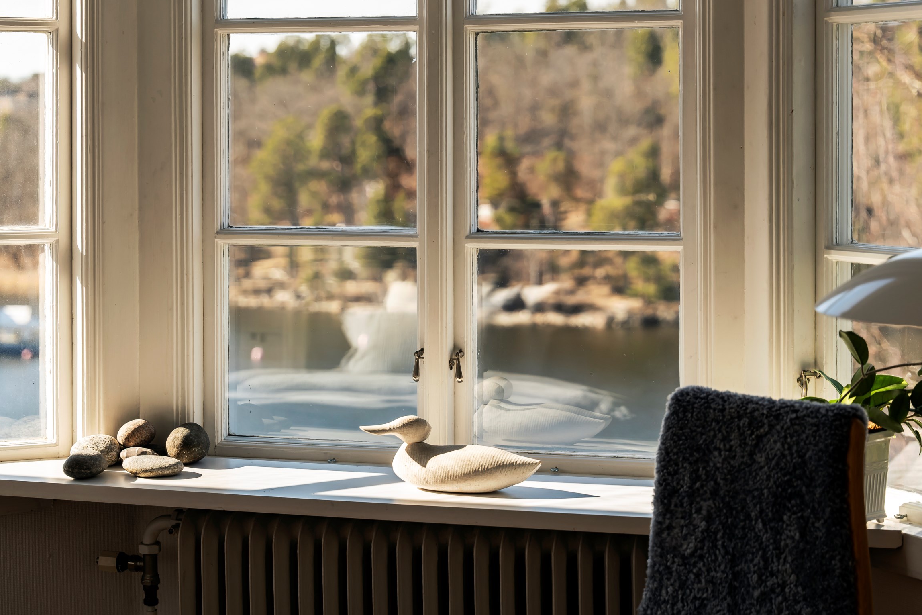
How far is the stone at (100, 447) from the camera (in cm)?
380.1
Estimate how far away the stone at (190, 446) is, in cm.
381.8
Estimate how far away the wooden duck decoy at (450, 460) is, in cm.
353.6
